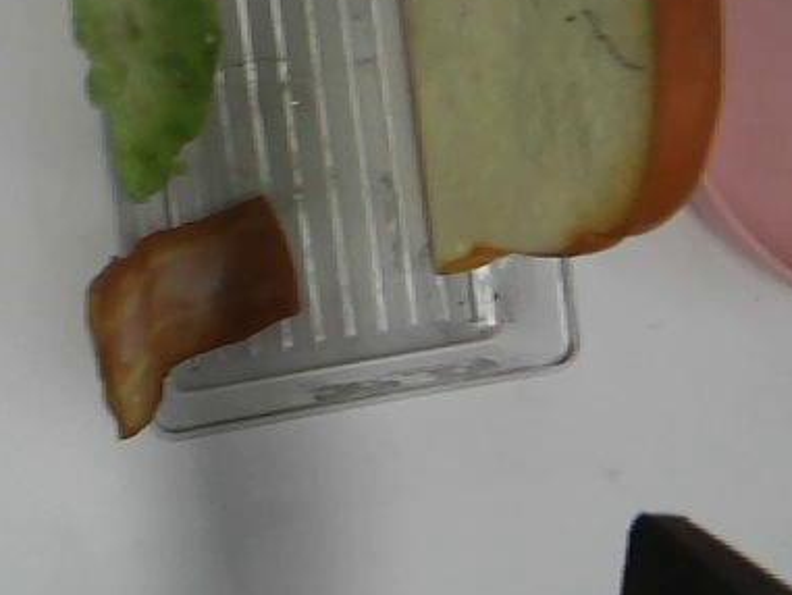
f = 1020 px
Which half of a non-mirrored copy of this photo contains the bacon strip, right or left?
Left

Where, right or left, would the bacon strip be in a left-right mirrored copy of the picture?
Right

